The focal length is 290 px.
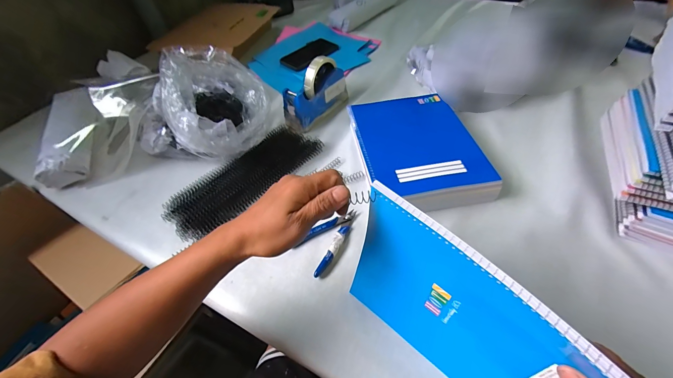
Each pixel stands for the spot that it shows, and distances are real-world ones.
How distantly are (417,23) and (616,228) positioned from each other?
0.80 m

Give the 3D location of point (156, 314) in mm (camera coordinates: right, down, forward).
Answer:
(-160, 112, 254)

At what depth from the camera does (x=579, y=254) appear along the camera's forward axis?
408 mm

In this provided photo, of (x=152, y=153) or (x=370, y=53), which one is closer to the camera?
(x=152, y=153)

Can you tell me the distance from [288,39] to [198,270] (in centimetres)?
82.6

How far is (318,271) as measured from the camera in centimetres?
41.1

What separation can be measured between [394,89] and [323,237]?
436 millimetres

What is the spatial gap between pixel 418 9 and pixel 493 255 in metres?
0.91

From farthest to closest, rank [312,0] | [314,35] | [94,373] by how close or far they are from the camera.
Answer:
1. [312,0]
2. [314,35]
3. [94,373]

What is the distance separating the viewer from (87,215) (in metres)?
0.51

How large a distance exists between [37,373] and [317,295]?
269 mm

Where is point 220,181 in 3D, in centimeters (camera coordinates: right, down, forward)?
(-21.8, -1.4, 53.5)

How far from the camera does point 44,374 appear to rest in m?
0.22

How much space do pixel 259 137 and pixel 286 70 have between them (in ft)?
1.05

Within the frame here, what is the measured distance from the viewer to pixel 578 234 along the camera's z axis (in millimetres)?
424

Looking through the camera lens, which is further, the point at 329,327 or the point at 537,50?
the point at 537,50

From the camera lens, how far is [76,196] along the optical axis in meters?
0.54

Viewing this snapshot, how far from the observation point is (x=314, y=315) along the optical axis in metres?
0.38

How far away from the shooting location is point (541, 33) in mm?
716

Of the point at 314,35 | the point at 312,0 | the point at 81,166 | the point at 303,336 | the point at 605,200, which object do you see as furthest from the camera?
the point at 312,0

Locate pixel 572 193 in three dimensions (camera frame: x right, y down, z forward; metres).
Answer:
(0.391, 0.007, 0.474)

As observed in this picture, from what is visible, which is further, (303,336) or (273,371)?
(273,371)

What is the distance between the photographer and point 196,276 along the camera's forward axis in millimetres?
254
